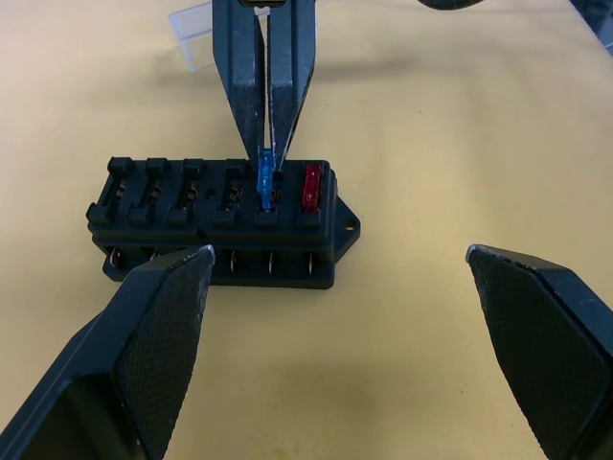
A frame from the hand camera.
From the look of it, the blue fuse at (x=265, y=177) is 14.0 cm from the camera.
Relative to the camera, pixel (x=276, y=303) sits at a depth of 14.9 cm.
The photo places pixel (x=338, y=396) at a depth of 12.8 cm.
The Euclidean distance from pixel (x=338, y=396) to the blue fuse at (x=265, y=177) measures 8.1 cm.
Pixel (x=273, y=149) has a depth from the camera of 14.3 cm.
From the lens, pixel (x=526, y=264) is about 7.7 cm away.
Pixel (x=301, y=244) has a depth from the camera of 13.9 cm.
